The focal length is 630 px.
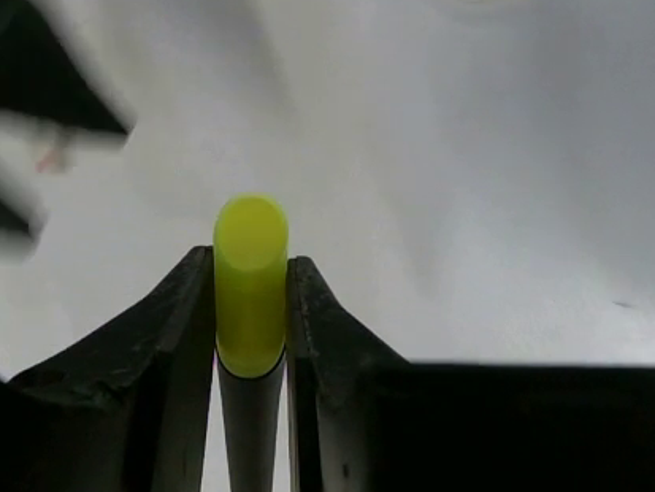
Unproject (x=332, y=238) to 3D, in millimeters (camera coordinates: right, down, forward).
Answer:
(2, -4, 351)

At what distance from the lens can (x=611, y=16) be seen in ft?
0.882

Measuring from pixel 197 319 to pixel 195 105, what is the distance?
0.992 feet

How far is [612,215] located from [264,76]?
7.68 inches

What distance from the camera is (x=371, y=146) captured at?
1.083 feet

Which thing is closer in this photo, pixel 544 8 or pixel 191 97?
pixel 544 8

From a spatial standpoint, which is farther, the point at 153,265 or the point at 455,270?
the point at 153,265

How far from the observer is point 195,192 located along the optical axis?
0.391 m

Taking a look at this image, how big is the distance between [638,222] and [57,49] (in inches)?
10.14

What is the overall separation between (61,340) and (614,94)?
0.416 m

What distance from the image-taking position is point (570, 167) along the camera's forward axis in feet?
0.945

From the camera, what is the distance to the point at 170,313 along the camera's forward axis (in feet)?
0.336

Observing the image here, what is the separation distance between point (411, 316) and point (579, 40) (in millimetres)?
156

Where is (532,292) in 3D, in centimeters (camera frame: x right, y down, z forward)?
(9.6, 2.2, 30.6)

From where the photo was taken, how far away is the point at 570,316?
301 mm

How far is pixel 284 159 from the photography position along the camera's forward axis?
357 millimetres

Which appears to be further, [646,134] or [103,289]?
[103,289]

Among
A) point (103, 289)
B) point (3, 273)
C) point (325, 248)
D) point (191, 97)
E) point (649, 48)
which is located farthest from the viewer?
point (3, 273)

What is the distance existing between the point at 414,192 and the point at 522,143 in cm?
5.8

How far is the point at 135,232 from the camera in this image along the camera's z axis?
0.422 meters

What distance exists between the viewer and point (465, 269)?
0.319 m

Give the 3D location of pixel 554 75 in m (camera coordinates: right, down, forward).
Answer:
(0.102, -0.077, 0.284)

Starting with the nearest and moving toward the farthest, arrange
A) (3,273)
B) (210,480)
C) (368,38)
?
1. (210,480)
2. (368,38)
3. (3,273)
